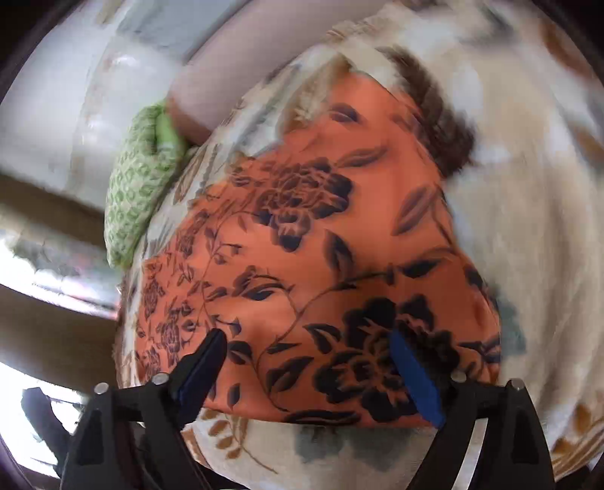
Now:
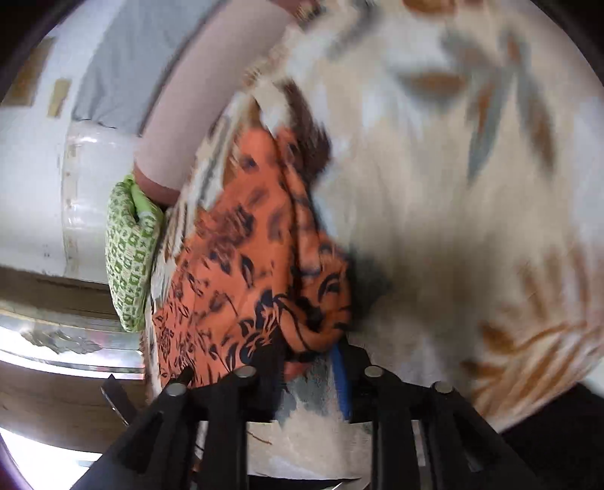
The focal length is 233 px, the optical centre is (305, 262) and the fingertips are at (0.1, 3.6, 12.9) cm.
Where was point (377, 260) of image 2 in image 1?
[519, 312]
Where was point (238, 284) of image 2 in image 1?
[312, 273]
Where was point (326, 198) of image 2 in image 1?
[464, 208]
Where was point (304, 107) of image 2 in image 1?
[429, 87]
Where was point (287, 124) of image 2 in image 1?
[406, 94]
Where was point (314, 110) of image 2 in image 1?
[451, 95]
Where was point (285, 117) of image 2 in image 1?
[398, 86]
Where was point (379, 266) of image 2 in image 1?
[519, 320]
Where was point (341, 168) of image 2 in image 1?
[492, 182]
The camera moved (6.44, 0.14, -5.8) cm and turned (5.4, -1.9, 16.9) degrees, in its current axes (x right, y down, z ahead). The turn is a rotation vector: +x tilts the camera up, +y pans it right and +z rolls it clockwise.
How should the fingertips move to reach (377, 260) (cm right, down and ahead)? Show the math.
Match in image 1: (519, 312)
Lens distortion: too large to triangulate
Depth ~ 12.6 cm
Right of the camera = (x - centre x) * depth / focal length = (377 - 305) * 12.6 / 233 = 3.9 cm
Down from the camera = (y - centre y) * depth / focal length = (260 - 262) * 12.6 / 233 = -0.1 cm
Offset = (right, down, depth) - fingertips = (3.9, -0.1, 12.6) - (0.1, 3.6, 12.9) = (3.8, -3.7, -0.3) cm
Between the fingers? no
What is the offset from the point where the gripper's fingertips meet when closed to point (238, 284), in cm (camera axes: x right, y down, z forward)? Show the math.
Match in image 1: (312, 273)
Lens distortion: small
Without the rotation = (312, 273) rotated by (-5.4, 1.9, -16.9) degrees = (326, 291)
Shift in x = 326 - 238 = 88 px
Pixels from centre = 326 - 305 = 21 px
Depth = (focal length * move right - pixels from centre * move ahead) / shift = (233 * 6.44 - 21 * (-5.8)) / 88 = (1500.52 - (-121.8)) / 88 = 1622.32 / 88 = 18.4 cm
Right of the camera ~ -5.5 cm
Down from the camera ~ 1.8 cm
Offset = (right, down, depth) - fingertips = (-5.5, 1.8, 18.4) - (0.1, 3.6, 12.9) = (-5.6, -1.8, 5.5) cm
Between the fingers? no
